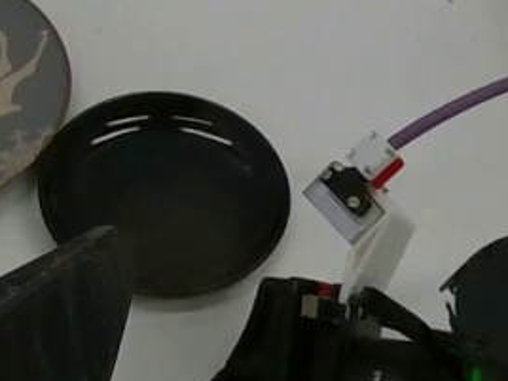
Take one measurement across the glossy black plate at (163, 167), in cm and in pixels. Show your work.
True size ≈ 14.9 cm
Edges: (64, 127), (269, 253)
Size in the image = √((269 − 64)² + (253 − 127)²) = 241 px
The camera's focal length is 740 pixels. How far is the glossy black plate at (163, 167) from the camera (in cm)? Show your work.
Depth = focal length × true size / size in the image = 740 × 14.9 / 241 = 45.8 cm
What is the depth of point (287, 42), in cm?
58.4
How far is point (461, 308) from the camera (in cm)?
25.3
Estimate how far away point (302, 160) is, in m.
0.518
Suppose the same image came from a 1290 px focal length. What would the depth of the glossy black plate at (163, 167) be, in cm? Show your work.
Depth = focal length × true size / size in the image = 1290 × 14.9 / 241 = 79.8 cm
